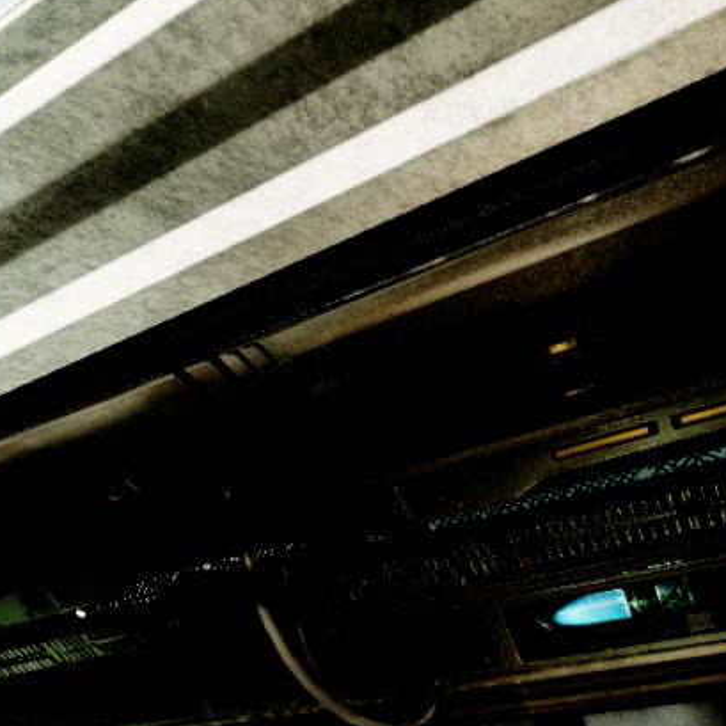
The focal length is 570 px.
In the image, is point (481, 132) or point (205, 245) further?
point (205, 245)

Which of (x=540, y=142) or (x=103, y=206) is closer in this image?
(x=540, y=142)

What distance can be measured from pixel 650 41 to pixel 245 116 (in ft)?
1.97

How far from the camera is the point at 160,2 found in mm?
761

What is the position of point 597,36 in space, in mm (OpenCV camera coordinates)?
(336, -461, 815)

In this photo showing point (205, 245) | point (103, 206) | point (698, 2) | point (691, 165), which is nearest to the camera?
point (698, 2)

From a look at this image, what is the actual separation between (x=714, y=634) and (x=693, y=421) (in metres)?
2.39

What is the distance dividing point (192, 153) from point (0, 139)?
0.27 meters

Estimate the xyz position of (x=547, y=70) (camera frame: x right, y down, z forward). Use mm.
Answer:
(277, -431, 852)

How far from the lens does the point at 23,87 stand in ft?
2.77

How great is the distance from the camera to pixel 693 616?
6.35m

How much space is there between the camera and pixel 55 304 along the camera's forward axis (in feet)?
3.97

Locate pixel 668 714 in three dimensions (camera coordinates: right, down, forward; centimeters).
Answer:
(307, 353, 525)

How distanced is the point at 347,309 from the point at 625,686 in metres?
4.60

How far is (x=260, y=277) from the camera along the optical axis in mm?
1183

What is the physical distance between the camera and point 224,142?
0.93m

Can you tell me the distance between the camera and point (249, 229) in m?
1.08

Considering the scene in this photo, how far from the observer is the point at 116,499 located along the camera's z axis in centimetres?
343

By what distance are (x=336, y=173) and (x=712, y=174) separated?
1525mm

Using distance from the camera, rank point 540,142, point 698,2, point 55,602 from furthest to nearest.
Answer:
1. point 55,602
2. point 540,142
3. point 698,2

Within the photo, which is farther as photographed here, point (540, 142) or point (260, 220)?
point (260, 220)

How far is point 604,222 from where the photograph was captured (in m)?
2.01

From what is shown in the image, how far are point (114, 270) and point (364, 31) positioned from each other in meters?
0.65
